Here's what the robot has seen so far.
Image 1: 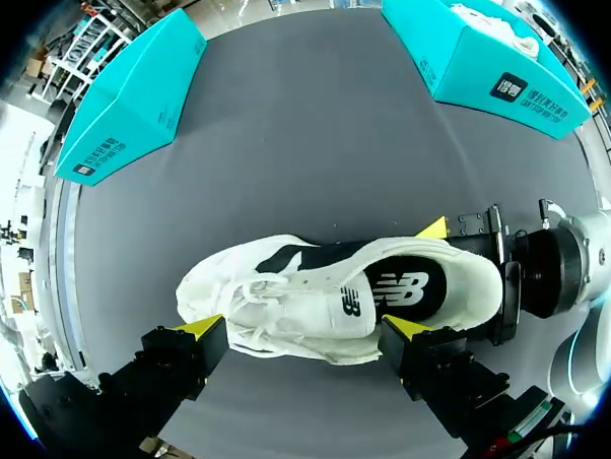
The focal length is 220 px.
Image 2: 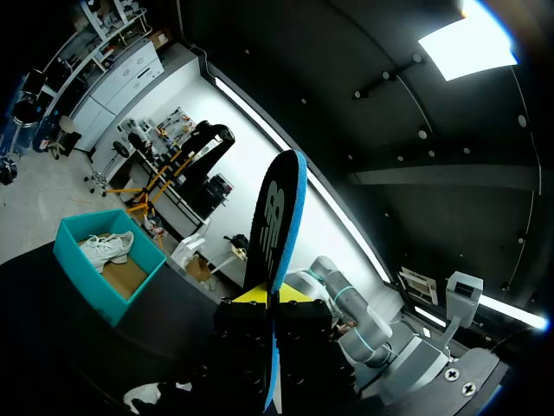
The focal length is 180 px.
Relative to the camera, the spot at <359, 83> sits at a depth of 166.8 cm.
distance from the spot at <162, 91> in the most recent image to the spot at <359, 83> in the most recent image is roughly 318.3 cm
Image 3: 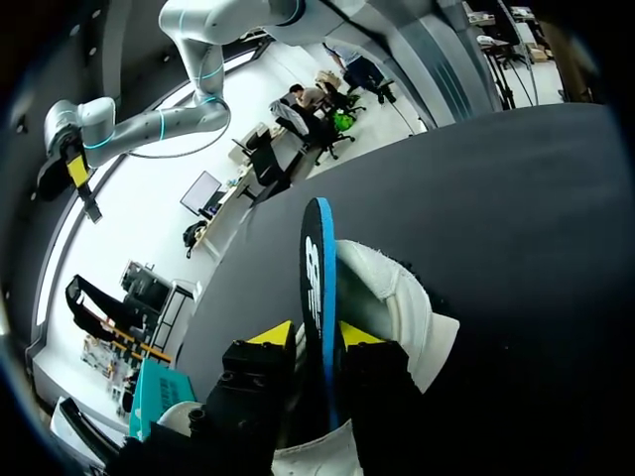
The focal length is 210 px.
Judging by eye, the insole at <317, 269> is 10.8 cm from the camera.
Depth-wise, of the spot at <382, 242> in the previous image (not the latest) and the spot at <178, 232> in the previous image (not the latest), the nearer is the spot at <178, 232> in the previous image (not the latest).
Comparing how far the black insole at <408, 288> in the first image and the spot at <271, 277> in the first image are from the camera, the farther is the black insole at <408, 288> in the first image.
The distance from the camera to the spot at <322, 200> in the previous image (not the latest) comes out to 357.2 cm.
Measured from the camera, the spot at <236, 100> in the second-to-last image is 266.0 cm away.
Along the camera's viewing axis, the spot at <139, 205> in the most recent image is 205.5 cm out.
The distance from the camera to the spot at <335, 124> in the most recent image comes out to 300.7 cm.
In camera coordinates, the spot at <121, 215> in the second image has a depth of 56.7 cm.
